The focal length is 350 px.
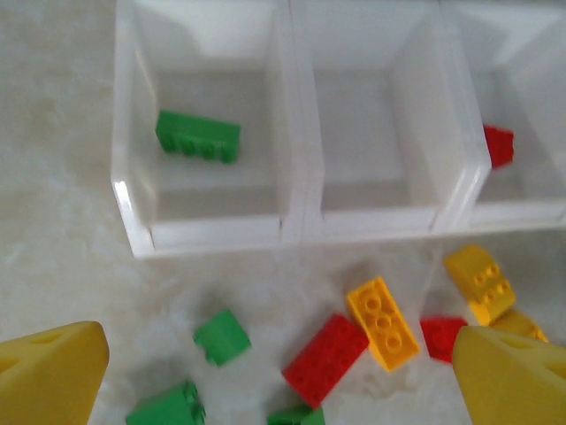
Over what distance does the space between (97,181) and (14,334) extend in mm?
126

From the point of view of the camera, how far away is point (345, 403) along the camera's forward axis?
0.884 ft

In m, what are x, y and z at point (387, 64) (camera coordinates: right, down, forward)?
(0.106, -0.144, 0.330)

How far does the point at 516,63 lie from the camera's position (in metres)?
0.340

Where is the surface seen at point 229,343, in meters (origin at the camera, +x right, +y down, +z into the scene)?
(-0.033, 0.089, 0.242)

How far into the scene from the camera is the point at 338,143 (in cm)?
31.7

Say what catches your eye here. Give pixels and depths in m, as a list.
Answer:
- long yellow brick [382,310]: 0.277 m

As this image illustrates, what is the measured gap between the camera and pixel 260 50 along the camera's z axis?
293 mm

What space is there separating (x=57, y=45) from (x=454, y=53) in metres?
0.335

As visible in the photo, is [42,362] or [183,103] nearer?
[42,362]

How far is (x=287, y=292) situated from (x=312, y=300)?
0.021 m

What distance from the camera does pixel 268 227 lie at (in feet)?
0.819

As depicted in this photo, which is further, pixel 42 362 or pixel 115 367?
pixel 115 367

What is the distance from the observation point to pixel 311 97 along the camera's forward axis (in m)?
0.237

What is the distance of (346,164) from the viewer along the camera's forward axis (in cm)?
31.3

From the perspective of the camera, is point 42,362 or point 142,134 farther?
point 142,134

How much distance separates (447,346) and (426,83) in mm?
216

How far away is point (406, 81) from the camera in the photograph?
0.323m
